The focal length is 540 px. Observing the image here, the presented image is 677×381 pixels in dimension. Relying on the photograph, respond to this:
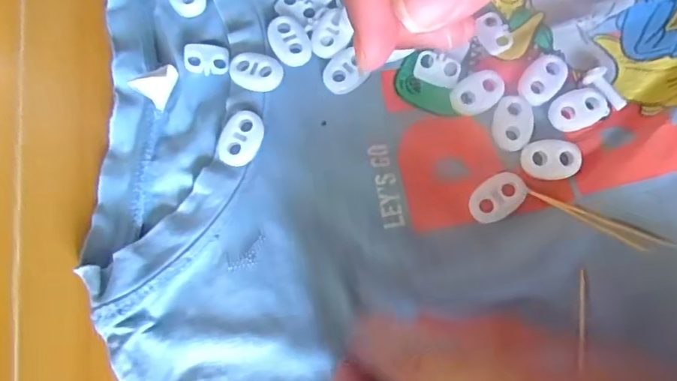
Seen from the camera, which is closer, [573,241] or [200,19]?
[573,241]

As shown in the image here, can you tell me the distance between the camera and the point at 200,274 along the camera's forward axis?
20.7 centimetres

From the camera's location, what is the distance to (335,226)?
0.208 meters

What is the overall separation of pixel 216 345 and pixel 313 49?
12.3 centimetres

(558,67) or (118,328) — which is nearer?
(118,328)

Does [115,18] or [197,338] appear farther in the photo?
[115,18]

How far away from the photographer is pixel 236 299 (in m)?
0.204

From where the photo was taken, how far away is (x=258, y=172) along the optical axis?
213 mm

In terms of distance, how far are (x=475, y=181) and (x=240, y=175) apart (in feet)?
0.303

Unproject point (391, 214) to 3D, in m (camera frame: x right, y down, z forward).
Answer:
(0.020, 0.009, 0.208)

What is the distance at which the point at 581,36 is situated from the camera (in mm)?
220

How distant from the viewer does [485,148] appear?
0.212m

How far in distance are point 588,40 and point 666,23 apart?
0.033 m

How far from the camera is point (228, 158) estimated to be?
0.693ft

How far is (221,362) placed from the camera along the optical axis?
200 millimetres

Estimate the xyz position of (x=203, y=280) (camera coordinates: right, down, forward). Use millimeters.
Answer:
(-52, 35, 207)

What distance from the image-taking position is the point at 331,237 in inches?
8.17

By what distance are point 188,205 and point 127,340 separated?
0.055m

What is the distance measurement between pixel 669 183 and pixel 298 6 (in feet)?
0.538

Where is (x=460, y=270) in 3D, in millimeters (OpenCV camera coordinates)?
(46, 30, 202)

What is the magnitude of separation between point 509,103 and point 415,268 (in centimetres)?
7.5
